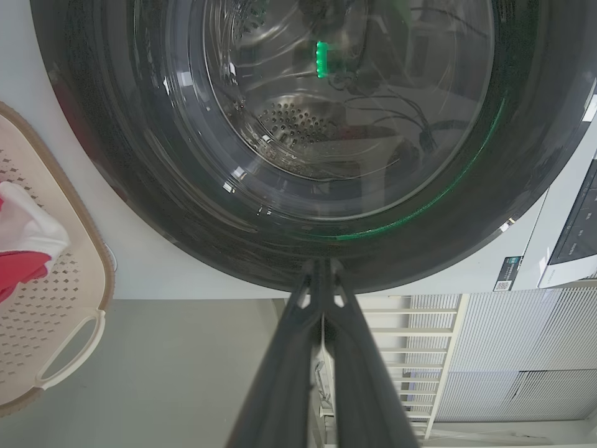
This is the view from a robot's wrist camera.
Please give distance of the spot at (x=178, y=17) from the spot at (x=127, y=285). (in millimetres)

386 mm

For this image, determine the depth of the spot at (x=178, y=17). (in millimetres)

That's 316 mm.

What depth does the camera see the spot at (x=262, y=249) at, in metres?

0.411 m or so.

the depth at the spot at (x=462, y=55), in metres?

Roughly 0.293 m.

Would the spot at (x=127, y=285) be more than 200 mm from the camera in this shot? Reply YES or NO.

YES.

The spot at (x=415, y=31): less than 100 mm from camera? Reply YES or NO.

NO.

